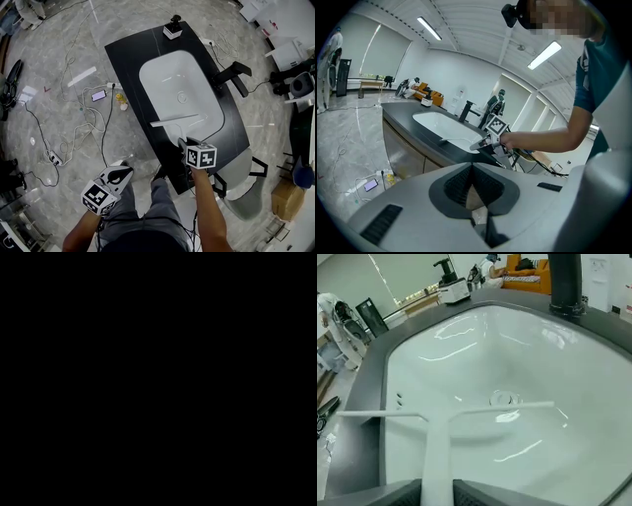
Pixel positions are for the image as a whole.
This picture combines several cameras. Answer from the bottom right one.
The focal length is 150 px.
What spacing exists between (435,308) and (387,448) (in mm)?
502

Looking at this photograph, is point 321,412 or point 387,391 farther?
point 321,412

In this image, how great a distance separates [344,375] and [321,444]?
6.527 feet

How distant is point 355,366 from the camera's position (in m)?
2.539

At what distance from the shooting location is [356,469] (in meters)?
0.101

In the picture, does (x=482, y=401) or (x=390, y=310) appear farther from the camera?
(x=390, y=310)

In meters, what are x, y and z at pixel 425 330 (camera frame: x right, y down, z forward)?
(-0.128, -0.141, 0.392)

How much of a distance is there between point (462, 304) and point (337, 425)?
2.051 metres

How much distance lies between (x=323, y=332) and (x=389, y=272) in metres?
2.323

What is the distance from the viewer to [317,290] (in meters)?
2.208

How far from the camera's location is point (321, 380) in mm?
2483

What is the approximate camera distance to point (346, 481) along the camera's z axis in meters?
0.090

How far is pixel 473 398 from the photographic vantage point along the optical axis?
34.4cm

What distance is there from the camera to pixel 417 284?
137.72 inches

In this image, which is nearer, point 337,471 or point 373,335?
point 337,471

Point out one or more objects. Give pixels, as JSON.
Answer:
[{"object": "blade", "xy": [535, 404]}, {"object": "basin", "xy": [587, 390]}, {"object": "handle", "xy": [436, 470]}]

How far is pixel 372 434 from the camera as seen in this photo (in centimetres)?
13.4

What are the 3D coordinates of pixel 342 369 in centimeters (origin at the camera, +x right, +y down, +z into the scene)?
(-327.4, -40.5, 283.6)
